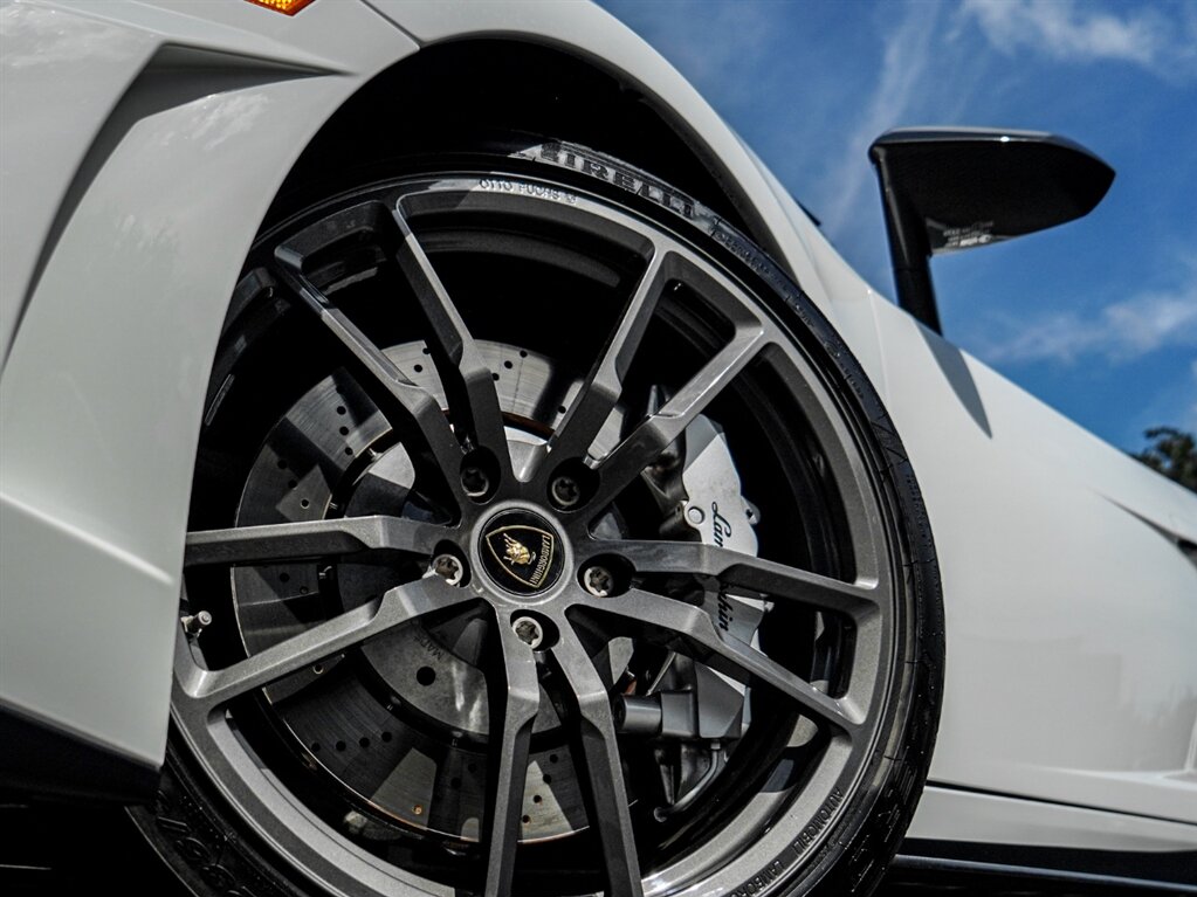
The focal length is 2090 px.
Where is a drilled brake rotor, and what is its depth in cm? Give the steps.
Position in the image: (412, 667)
Endpoints: (336, 374), (439, 837)
Size in pixels = sqrt((439 - 336)^2 + (837 - 374)^2) = 474 px
Physical size ≈ 34.8 cm
Distance = focal length * physical size / size in pixels = 2090 * 34.8 / 474 = 153.4 cm
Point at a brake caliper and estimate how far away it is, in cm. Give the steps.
Position in the image: (686, 682)
Endpoints: (686, 805), (720, 427)
Size in pixels = sqrt((720 - 686)^2 + (805 - 427)^2) = 380 px
Physical size ≈ 29.8 cm
Distance = focal length * physical size / size in pixels = 2090 * 29.8 / 380 = 163.9 cm
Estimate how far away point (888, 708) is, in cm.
162.4
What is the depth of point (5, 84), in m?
1.247
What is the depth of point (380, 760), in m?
1.525
